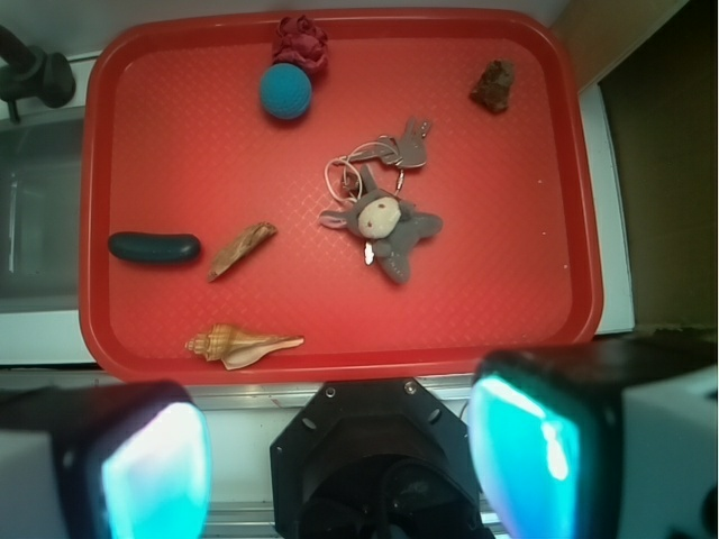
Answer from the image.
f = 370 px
> Is the width of the rock above 50 millimetres?
no
> Camera distance of the rock?
approximately 290 millimetres
